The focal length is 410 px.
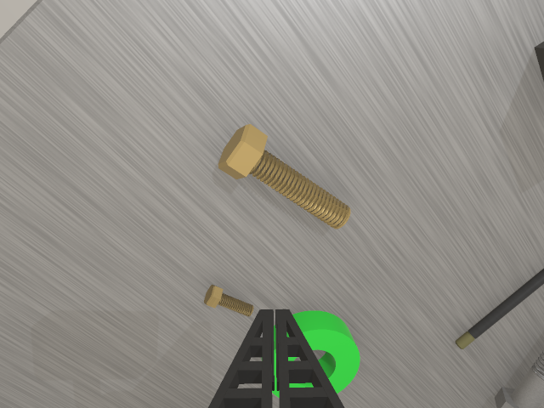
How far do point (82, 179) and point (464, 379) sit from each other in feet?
1.06

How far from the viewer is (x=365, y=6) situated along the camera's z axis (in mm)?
206

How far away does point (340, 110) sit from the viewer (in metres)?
0.23

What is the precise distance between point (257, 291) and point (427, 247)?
0.385 ft

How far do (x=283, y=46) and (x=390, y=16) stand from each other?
0.188ft

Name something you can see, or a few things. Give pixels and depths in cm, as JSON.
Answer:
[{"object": "bolt", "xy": [279, 176], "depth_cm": 21.5}, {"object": "pen", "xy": [501, 310], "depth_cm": 30.0}]

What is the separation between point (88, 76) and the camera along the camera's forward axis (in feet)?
0.65

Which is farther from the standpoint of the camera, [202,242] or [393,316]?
[393,316]

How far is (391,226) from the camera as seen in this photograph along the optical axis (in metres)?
0.26

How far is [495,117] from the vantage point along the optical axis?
9.54 inches

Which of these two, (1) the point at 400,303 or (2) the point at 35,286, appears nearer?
(2) the point at 35,286

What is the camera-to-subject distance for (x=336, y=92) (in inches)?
8.71

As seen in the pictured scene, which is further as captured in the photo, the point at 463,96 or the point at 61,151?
the point at 463,96

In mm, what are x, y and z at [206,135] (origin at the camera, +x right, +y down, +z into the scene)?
(-35, -37, 220)

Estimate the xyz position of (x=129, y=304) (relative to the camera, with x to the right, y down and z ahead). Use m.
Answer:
(-0.089, 0.063, 0.256)

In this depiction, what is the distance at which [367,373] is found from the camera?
31.4 cm

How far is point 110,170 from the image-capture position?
0.720 feet

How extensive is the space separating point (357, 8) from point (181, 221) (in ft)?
0.49
